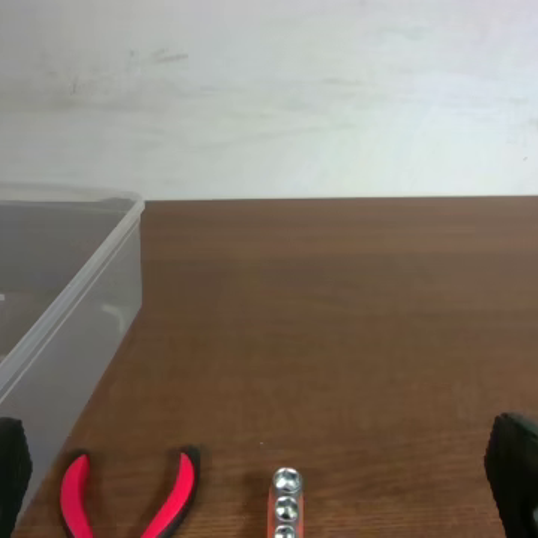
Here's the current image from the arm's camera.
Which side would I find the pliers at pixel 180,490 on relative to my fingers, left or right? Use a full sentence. Relative to my fingers, the pliers at pixel 180,490 is on my left.
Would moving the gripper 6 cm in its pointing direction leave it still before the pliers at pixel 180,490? yes
